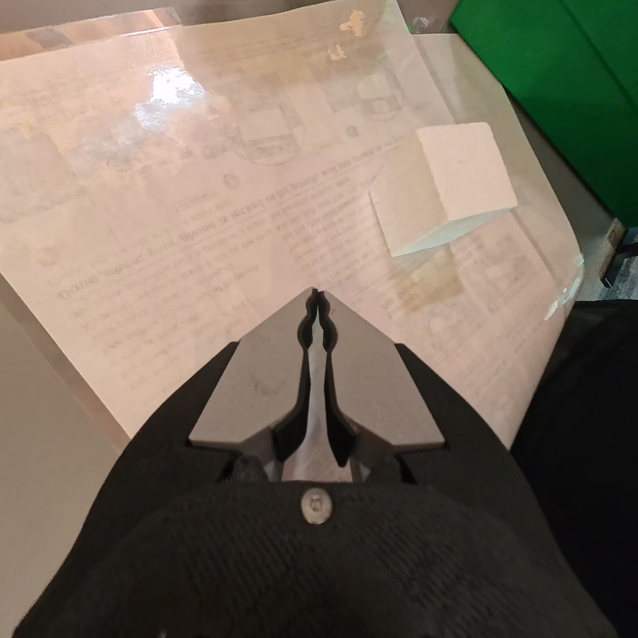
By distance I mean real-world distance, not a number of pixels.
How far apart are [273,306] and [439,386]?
0.304 feet

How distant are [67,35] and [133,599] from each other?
0.684 ft

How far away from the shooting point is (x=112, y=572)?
0.138 feet

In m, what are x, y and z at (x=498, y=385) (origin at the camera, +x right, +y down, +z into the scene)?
(0.128, 0.048, 0.190)

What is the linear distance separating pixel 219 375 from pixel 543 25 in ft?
1.005

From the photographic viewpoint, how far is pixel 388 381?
0.081 meters

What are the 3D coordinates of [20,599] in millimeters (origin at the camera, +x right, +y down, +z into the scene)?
(-114, 107, 102)

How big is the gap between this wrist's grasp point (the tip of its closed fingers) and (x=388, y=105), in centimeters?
14.3

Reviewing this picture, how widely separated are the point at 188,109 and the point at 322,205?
3.27 inches

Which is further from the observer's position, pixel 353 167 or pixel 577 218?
pixel 577 218

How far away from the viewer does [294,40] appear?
16.2cm

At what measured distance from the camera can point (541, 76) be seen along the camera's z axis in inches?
8.18

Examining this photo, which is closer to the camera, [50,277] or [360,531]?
[360,531]

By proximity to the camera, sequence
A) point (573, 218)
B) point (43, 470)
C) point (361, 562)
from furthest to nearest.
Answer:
point (573, 218) → point (43, 470) → point (361, 562)

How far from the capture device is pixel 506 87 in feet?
0.737

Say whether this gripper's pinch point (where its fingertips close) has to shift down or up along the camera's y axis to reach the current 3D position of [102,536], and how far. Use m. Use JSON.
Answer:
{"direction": "down", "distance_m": 0.055}

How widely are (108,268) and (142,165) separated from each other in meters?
0.053

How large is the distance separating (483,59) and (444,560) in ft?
1.065

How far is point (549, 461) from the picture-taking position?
17.5 cm

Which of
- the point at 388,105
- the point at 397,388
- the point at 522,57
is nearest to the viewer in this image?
the point at 397,388

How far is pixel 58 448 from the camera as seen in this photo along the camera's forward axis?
4.31 inches

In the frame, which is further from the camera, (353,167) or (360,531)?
(353,167)

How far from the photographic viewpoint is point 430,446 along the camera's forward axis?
64 millimetres

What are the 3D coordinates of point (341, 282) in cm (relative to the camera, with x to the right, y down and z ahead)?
(1.4, -2.2, 15.9)

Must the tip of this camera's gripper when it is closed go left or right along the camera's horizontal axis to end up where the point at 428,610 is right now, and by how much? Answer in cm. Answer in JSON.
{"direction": "right", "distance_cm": 1.6}

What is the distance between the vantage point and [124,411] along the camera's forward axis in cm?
11.8

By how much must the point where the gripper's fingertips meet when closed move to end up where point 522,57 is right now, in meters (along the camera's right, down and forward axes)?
(0.155, -0.185, 0.052)
